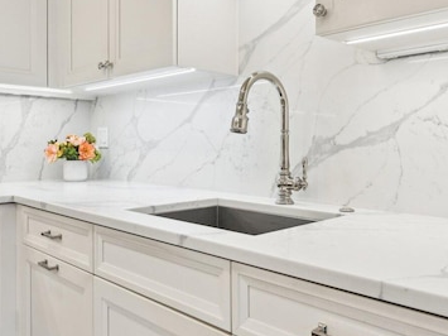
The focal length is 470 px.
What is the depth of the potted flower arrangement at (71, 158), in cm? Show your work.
Edge pixels: (44, 155), (101, 155)
Actual size ≈ 30.4 cm
Size in the image = 101 - 44 = 57 px
Depth = focal length · actual size / size in the image = 470 · 30.4 / 57 = 250.7 cm
